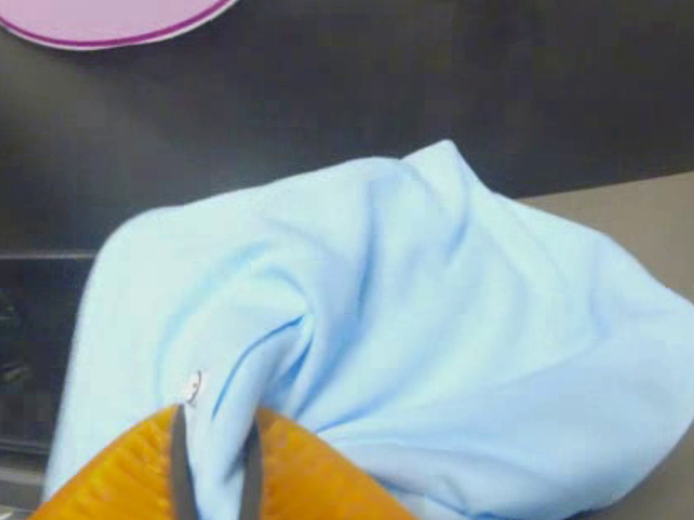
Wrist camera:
Guess how far the spot at pixel (198, 22) is from the lens.
A) 22 in B) 15 in C) 10 in
B
Find the distance between the spot at pixel (79, 505) and the camera.
A) 13 in B) 25 in C) 3 in D) 7 in
C
How far into the scene is the spot at pixel (193, 117), counting from the camera?
A) 33 in B) 17 in
B
Estimate the distance from the camera to the spot at pixel (445, 56).
A) 16 in B) 36 in
A
Camera distance of the spot at pixel (69, 308)?
A) 6 in B) 11 in
B
Kindly provide the distance between the spot at pixel (193, 117) and the spot at pixel (445, 56).
A) 9 in B) 5 in C) 17 in D) 31 in
A
Where along the depth axis is the spot at pixel (57, 72), counting from the camera?
A) 10 in B) 22 in C) 15 in D) 32 in
C
